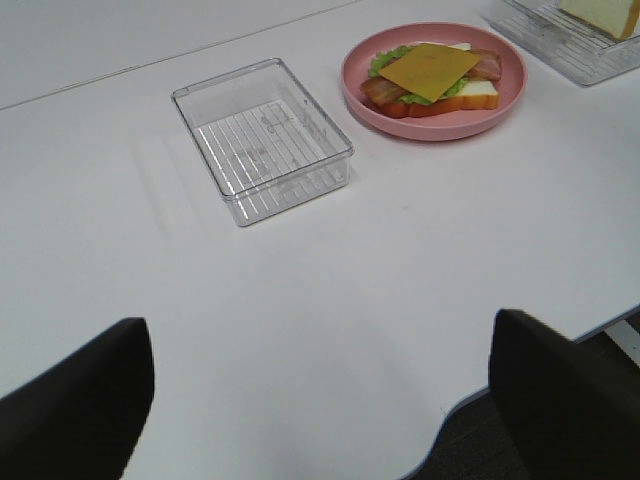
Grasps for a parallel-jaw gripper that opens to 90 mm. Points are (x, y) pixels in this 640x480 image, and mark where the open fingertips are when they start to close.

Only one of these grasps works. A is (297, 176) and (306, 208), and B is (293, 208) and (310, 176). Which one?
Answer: A

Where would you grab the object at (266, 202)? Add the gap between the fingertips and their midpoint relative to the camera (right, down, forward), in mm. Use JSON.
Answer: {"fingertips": [[299, 137], [341, 122]], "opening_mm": 50, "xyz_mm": [2, -95, 530]}

